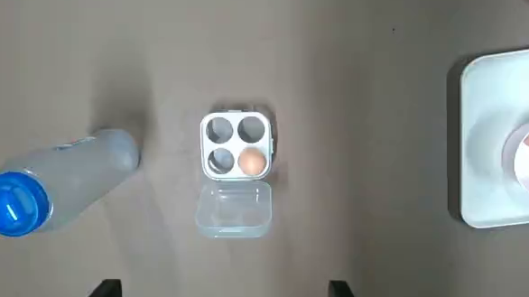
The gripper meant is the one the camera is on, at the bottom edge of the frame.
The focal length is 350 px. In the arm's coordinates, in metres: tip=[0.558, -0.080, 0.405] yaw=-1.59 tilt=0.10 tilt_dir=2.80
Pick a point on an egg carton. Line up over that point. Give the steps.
Egg carton: at (235, 144)
Spot straight below the gripper: (252, 152)
Gap right in the picture ~ -0.026 m
Gap up in the picture ~ 0.008 m
Picture right, in the arm's axes = (cos(yaw), sin(yaw)) = (cos(-1.59), sin(-1.59)) = (-0.019, -1.000)
Picture up, in the arm's axes = (-sin(yaw), cos(yaw)) = (1.000, -0.019)
Move = gap right * picture right + gap up * picture up = -0.026 * (-0.019, -1.000) + 0.008 * (1.000, -0.019) = (0.008, 0.026) m
New position = tip + move = (0.558, -0.080) + (0.008, 0.026) = (0.566, -0.054) m
Distance to move = sqrt(0.008**2 + 0.026**2) = 0.027 m
Lined up before moving (within 0.02 m)? 0.027 >= 0.02, so no
